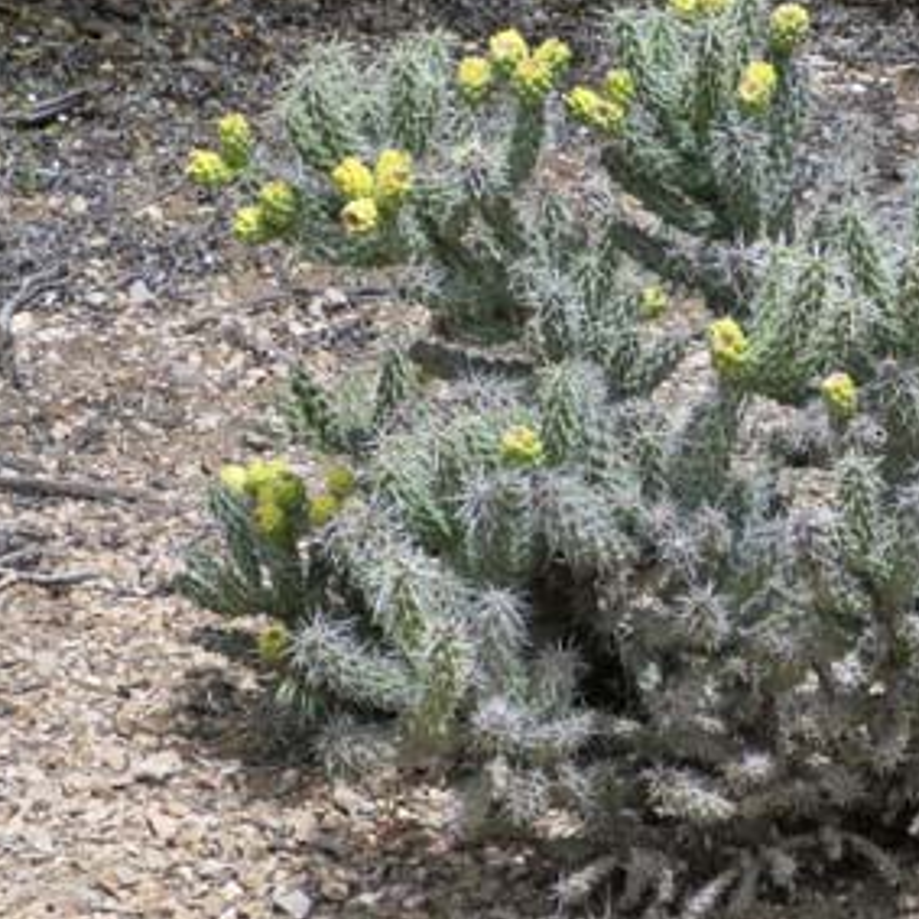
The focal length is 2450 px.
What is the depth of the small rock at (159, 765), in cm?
383.8
